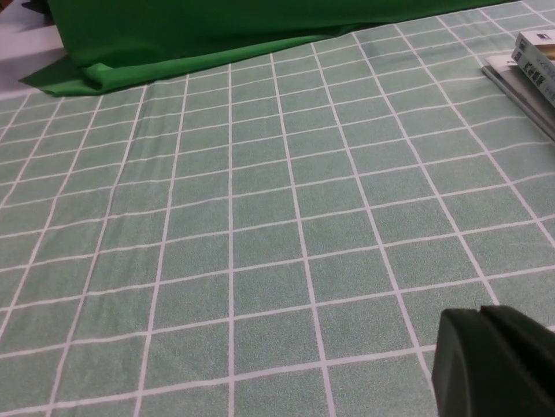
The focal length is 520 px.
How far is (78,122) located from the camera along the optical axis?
0.58 meters

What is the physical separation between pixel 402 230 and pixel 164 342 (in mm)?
173

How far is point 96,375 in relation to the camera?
12.20 inches

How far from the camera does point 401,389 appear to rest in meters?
0.27

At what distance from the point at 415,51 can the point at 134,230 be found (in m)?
0.36

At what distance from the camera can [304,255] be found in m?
0.36

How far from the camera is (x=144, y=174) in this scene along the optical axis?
0.49 m

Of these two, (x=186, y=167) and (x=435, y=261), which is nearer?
(x=435, y=261)

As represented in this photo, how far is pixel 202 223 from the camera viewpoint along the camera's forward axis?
0.41 meters

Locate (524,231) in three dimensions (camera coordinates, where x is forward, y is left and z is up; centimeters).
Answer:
(33.5, -15.8, -1.5)

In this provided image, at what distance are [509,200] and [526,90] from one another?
0.15 m

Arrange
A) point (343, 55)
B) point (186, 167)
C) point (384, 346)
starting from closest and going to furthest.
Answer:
point (384, 346) → point (186, 167) → point (343, 55)

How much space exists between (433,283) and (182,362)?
15.7 centimetres

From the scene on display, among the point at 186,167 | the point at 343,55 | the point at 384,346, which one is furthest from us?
the point at 343,55

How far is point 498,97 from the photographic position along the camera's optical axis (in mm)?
465

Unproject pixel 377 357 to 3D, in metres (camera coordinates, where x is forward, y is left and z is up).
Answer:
(0.284, -0.054, -0.081)

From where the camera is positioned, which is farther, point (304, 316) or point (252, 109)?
point (252, 109)

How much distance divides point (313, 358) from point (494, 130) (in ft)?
0.84

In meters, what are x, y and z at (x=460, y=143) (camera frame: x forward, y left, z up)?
(0.424, -0.148, 0.053)

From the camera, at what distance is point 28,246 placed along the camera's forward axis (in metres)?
0.41

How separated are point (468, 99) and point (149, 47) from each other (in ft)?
1.24

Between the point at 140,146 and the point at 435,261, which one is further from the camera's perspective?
the point at 140,146

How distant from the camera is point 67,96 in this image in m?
0.64
